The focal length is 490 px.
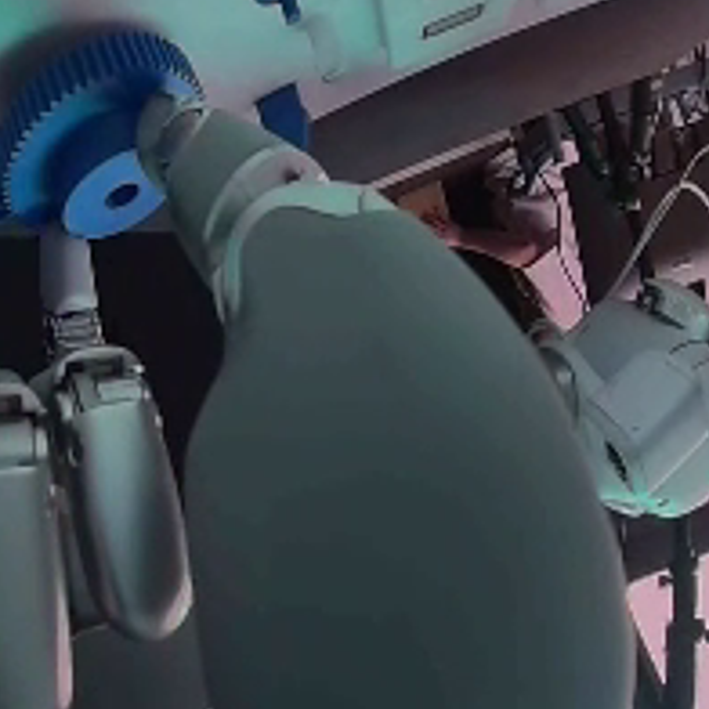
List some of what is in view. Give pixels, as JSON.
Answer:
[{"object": "gear", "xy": [88, 139]}]

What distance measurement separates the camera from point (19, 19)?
0.258ft

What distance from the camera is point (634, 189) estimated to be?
0.69 m

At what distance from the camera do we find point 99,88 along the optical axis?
9.7 cm

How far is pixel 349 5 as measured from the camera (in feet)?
0.48

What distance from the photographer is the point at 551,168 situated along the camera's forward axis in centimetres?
135.2

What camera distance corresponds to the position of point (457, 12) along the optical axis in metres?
0.16
